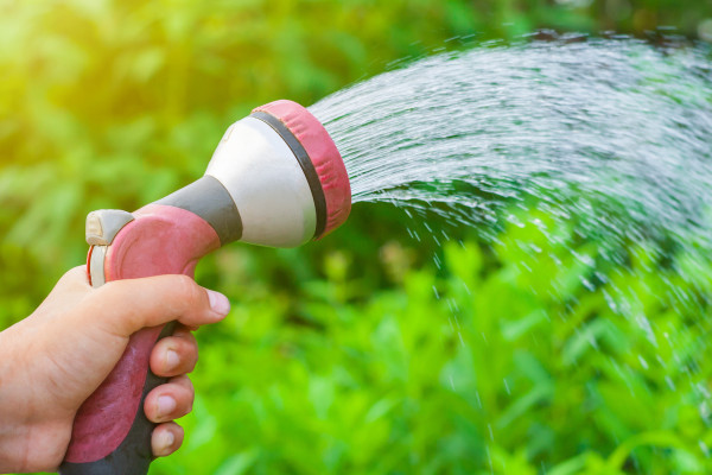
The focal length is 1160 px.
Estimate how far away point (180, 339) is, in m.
0.531
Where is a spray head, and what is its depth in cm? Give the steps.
Location: (272, 181)
Edge pixels: (158, 202), (341, 162)
Apparent span = sqrt((341 - 158)^2 + (202 - 162)^2) = 187 px
Physical span: about 8.3 cm
Depth = focal length * physical span / apparent span = 1160 * 8.3 / 187 = 51.5 cm
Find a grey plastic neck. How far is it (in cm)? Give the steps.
Location: (209, 207)
Edge pixels: (182, 188), (241, 229)
Apparent span = sqrt((241 - 182)^2 + (229 - 188)^2) = 72 px
Physical span: about 3.2 cm
Depth = focal length * physical span / apparent span = 1160 * 3.2 / 72 = 51.6 cm
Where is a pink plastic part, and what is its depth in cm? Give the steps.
Location: (129, 261)
Edge pixels: (89, 461), (175, 209)
Apparent span = sqrt((175 - 89)^2 + (461 - 209)^2) = 266 px
Physical span: about 11.7 cm
Depth = focal length * physical span / apparent span = 1160 * 11.7 / 266 = 51.0 cm
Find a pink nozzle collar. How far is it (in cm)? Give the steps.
Location: (318, 158)
Edge pixels: (286, 100), (348, 216)
Apparent span = sqrt((348 - 286)^2 + (216 - 100)^2) = 132 px
Physical span: about 5.9 cm
Depth = focal length * physical span / apparent span = 1160 * 5.9 / 132 = 51.8 cm
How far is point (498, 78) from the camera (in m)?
0.669
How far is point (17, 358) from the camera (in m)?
0.528
